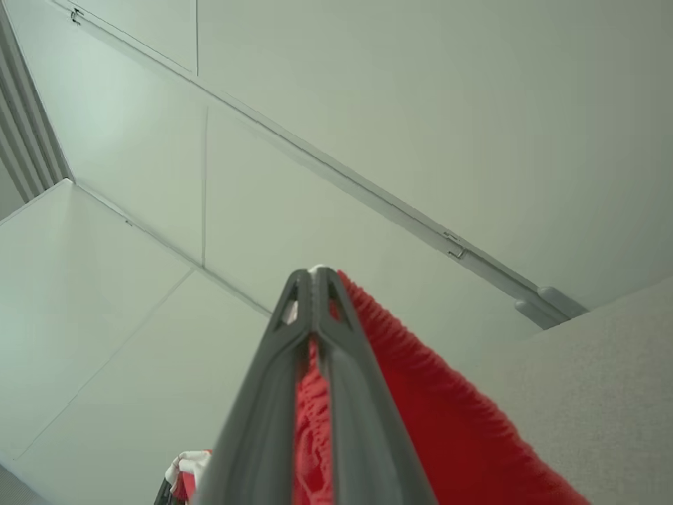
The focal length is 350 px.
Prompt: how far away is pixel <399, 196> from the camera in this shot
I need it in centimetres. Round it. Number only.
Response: 75

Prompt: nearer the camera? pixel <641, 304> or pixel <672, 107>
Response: pixel <641, 304>

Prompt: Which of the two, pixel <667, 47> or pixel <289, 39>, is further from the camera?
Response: pixel <289, 39>

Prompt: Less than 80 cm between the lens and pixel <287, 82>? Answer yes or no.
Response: Yes

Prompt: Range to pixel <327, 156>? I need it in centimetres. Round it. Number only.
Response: 73

